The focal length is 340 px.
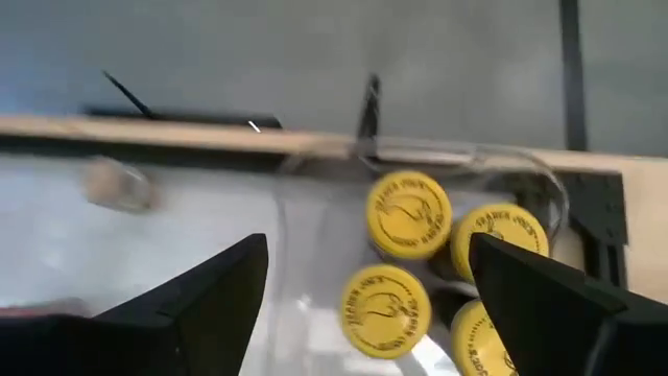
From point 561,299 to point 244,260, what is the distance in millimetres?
71

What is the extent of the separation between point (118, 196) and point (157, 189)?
50 millimetres

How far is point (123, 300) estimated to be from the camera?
1.030ft

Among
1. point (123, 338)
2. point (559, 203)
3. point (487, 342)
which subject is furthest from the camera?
point (559, 203)

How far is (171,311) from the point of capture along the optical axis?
2.36 inches

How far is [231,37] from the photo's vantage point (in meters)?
1.15

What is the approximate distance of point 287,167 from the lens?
326mm

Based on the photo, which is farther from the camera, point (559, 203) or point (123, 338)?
point (559, 203)

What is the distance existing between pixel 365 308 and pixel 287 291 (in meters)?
0.13

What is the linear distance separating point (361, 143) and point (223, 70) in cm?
96.7

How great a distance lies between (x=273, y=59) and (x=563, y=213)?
3.336 feet

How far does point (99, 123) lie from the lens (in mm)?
352

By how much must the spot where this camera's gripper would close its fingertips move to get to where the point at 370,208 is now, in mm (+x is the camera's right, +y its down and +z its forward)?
(8, -7, 95)

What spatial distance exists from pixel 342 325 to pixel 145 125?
0.29 meters

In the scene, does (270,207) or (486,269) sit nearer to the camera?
(486,269)

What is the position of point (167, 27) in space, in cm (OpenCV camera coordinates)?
(-56.9, -53.3, 111.9)

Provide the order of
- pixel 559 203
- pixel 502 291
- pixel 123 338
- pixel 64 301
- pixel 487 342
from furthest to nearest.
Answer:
pixel 64 301 → pixel 559 203 → pixel 487 342 → pixel 502 291 → pixel 123 338

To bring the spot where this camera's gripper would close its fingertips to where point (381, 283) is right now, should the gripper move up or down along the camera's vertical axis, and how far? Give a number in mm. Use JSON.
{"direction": "down", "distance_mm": 35}

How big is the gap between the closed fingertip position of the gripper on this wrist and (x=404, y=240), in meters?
0.09

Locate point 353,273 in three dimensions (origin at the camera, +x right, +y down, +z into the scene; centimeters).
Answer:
(1.3, 7.5, 30.2)

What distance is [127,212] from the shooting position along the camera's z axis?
13.15 inches

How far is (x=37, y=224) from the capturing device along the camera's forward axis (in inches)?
13.37

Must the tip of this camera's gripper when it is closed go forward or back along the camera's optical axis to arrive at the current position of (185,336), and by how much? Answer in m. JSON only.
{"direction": "back", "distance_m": 0.048}

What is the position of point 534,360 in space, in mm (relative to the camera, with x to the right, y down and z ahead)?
(45, 39, 77)

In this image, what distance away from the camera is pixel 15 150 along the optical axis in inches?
14.03

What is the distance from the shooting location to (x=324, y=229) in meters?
0.31
